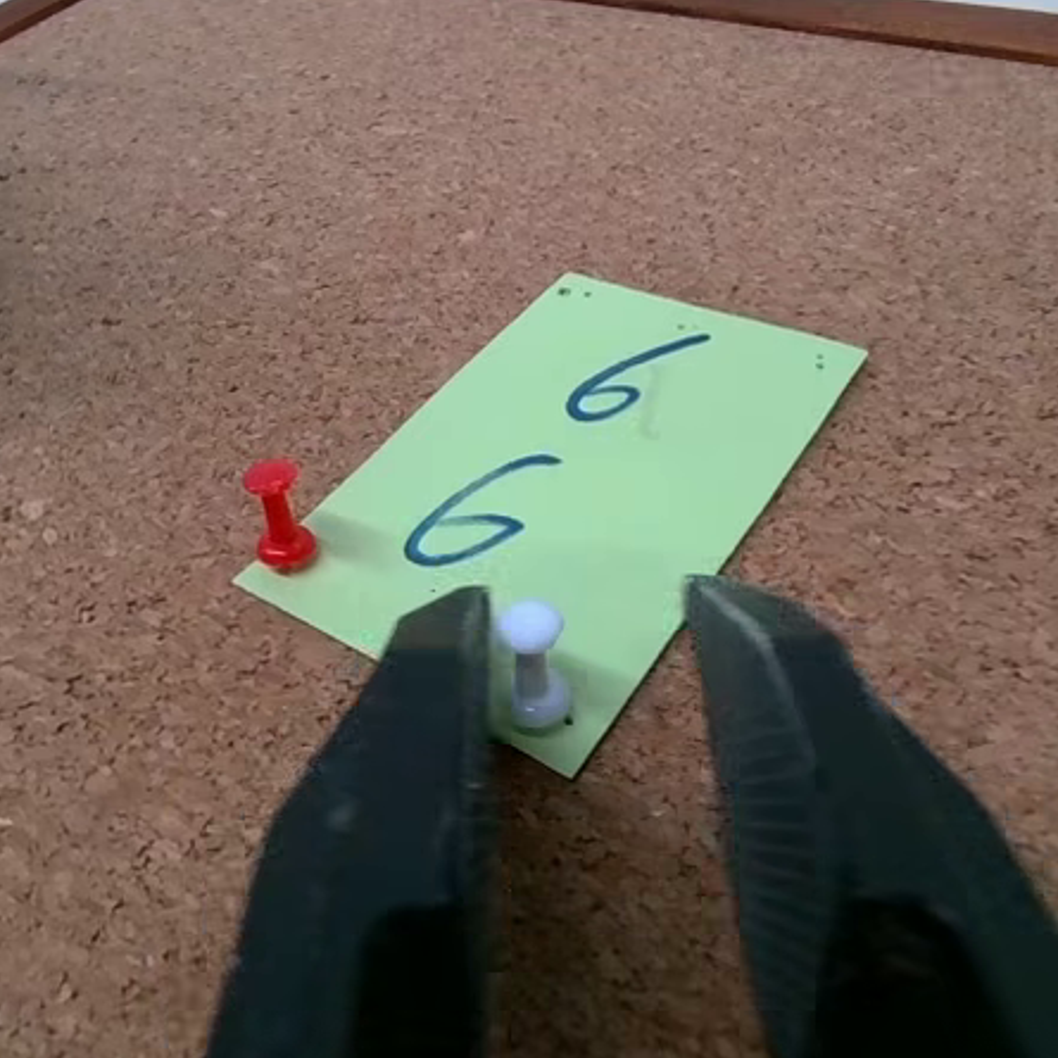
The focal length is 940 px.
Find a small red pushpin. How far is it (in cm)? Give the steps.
Pixel: (286, 545)
Edge pixels: (269, 459), (290, 568)
Apparent size = sqrt((290 - 269)**2 + (568 - 459)**2) = 111 px
True size ~ 1.4 cm
Distance from the camera = focal length * true size / apparent size = 940 * 1.4 / 111 = 11.9 cm
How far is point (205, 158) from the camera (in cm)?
20.0
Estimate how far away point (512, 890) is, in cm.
9.3
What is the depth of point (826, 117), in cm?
18.0
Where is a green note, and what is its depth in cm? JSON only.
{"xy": [640, 479], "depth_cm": 12.5}
